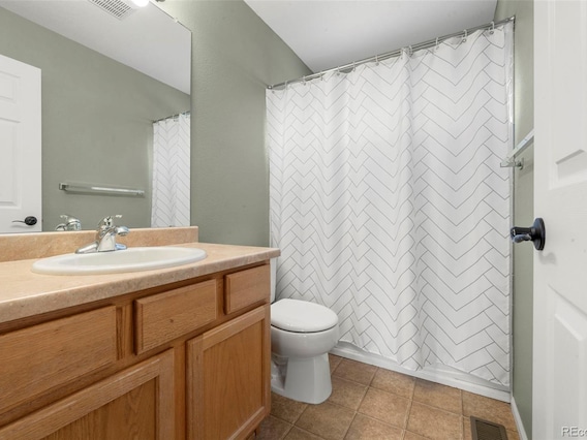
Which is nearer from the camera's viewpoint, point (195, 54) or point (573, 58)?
point (573, 58)

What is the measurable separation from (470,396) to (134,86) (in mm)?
2383

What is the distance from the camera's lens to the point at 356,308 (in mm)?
1861

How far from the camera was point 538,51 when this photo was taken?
0.65 m

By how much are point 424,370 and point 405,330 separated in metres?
0.30

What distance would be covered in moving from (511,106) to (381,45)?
1.25 m

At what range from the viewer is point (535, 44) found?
68cm

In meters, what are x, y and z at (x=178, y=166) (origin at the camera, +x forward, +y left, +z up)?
(1.50, 0.62, 0.29)

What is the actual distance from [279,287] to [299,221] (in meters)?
0.53

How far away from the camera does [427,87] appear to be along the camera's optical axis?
1.64 m

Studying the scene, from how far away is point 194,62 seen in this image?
5.13 ft

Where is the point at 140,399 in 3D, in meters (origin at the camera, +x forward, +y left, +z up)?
(0.74, 0.41, -0.48)

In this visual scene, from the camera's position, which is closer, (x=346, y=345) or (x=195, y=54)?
(x=195, y=54)

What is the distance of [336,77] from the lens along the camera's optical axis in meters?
1.90

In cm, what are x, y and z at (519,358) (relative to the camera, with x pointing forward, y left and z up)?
(132, -110, -67)

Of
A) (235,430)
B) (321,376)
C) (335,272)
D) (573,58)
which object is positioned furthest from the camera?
(335,272)

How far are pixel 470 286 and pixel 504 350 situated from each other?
0.37 m

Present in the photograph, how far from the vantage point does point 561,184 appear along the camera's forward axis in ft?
1.72

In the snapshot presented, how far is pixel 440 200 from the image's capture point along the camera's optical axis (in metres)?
1.61

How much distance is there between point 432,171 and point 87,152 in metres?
1.73

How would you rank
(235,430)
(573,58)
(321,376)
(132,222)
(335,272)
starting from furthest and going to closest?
(335,272)
(321,376)
(132,222)
(235,430)
(573,58)

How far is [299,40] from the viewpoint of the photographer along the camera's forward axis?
2207mm

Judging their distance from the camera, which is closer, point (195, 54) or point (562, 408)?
point (562, 408)
